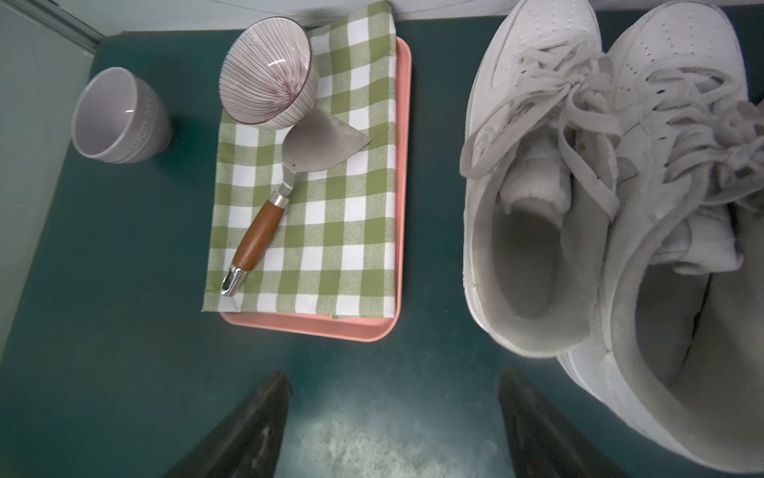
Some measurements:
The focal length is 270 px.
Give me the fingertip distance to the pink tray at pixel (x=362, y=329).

17.6 centimeters

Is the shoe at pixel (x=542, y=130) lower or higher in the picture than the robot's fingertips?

higher

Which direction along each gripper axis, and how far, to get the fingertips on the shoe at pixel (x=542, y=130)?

9.5 centimeters to the right, then 6.8 centimeters up, then 11.3 centimeters forward

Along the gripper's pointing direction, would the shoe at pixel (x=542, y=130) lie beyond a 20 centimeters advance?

no

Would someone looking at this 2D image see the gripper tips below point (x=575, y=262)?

yes

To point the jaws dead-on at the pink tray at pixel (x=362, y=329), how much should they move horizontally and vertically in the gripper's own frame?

2.4 centimeters to the left, then 10.8 centimeters down

